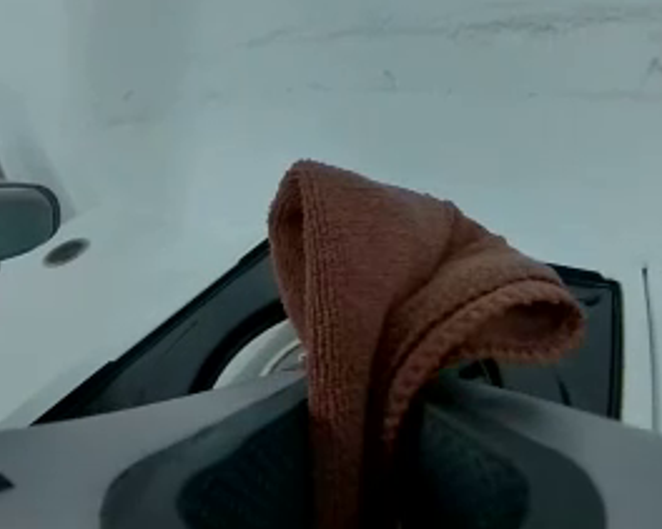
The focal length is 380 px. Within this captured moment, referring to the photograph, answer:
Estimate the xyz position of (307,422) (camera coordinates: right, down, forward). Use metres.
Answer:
(-0.006, 0.038, 0.092)

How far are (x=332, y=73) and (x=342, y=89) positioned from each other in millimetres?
13

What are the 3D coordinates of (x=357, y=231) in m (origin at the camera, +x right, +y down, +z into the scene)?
(0.007, -0.008, 0.099)

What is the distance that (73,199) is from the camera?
2.256 ft

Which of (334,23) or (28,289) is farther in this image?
(28,289)

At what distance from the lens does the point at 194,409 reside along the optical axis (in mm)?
88

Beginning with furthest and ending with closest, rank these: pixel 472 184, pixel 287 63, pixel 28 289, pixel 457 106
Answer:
pixel 28 289, pixel 287 63, pixel 472 184, pixel 457 106

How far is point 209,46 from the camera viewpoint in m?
0.279

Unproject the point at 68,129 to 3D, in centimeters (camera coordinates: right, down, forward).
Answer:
(-43.8, -20.4, 53.7)

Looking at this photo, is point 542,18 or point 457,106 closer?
point 542,18

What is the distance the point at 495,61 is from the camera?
17.6 centimetres

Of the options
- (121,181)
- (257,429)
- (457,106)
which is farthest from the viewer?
(121,181)

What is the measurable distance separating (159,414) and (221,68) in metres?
0.287

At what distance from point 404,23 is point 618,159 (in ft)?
0.478

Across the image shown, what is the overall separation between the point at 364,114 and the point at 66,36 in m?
0.465

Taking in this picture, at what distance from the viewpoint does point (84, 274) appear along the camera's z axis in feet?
1.395

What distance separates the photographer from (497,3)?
15.6cm

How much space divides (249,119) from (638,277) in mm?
299

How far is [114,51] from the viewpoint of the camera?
1.174 ft

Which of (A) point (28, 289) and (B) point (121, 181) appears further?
(B) point (121, 181)

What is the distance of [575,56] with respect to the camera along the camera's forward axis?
0.151m

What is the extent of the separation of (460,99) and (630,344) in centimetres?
15.8

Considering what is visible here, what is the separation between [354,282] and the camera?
9.6 centimetres
